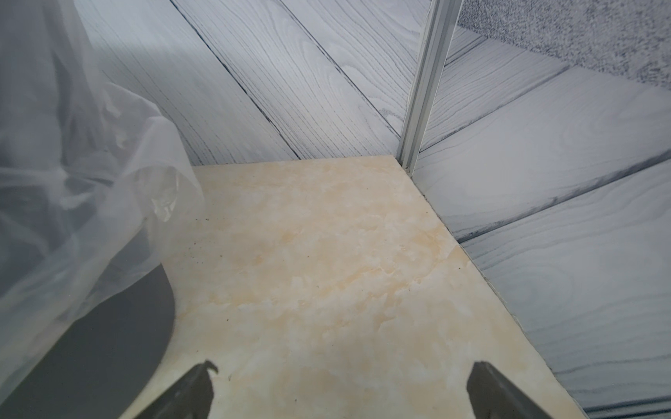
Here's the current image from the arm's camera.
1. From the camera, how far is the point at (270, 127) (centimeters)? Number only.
44.9
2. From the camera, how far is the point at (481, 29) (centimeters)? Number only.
36.7
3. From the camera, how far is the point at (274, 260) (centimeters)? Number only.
30.7
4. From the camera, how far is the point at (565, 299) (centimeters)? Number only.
25.9
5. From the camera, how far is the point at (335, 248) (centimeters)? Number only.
32.8
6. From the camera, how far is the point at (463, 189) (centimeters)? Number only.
39.9
